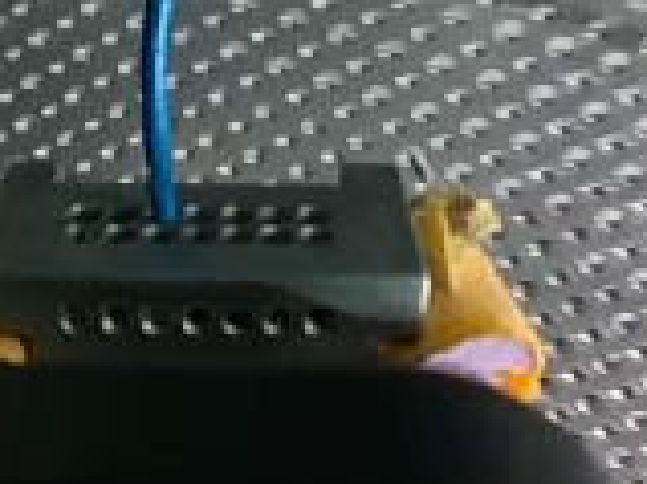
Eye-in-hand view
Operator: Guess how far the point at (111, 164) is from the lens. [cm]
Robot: The point at (111, 164) sits about 55.1 cm away.
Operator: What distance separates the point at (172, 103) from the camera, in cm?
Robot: It's about 53.2 cm away.
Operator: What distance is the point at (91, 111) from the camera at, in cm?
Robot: Looks like 54.1 cm.
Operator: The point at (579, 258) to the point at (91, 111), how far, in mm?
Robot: Straight line: 221 mm.
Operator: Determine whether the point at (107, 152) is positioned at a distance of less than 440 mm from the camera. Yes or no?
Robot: No.
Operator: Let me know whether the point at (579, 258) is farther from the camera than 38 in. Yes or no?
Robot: No.
